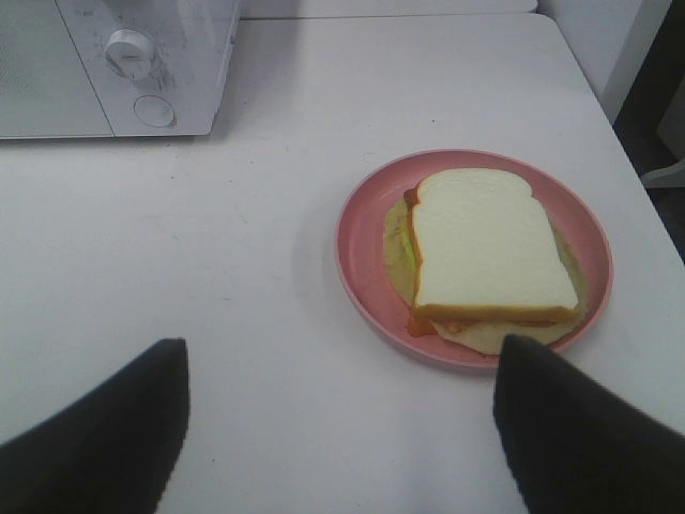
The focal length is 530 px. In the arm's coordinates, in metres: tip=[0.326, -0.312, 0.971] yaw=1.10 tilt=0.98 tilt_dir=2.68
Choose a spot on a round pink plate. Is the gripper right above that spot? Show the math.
Round pink plate: pixel (364, 229)
Where the gripper would land: below the picture
Error right in the picture ≈ 0.022 m
Error up in the picture ≈ 0.211 m
Picture right, in the arm's axes = (cos(yaw), sin(yaw)) = (cos(1.10), sin(1.10)) = (0.454, 0.891)
Picture up, in the arm's axes = (-sin(yaw), cos(yaw)) = (-0.891, 0.454)
Move = error right × picture right + error up × picture up = 0.022 × (0.454, 0.891) + 0.211 × (-0.891, 0.454) = (-0.178, 0.115) m
Goal = tip + move = (0.326, -0.312) + (-0.178, 0.115) = (0.148, -0.197) m
Distance to move = √((-0.178)² + 0.115²) = 0.212 m
Lined up (within 0.02 m)? 0.212 ≥ 0.02, so no
